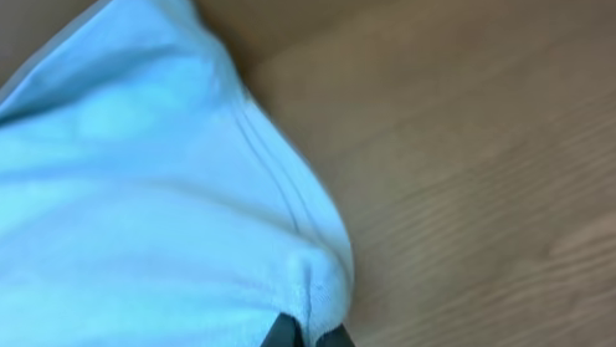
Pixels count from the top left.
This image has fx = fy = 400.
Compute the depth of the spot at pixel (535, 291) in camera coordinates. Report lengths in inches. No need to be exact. roughly 16 inches
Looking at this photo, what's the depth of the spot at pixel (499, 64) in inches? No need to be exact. roughly 18 inches
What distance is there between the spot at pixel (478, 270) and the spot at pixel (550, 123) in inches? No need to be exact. roughly 7 inches
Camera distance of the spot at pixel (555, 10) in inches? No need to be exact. roughly 19 inches
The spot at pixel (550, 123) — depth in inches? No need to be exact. roughly 17 inches
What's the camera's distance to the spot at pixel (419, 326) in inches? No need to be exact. roughly 16 inches
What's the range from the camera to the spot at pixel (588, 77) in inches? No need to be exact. roughly 18 inches
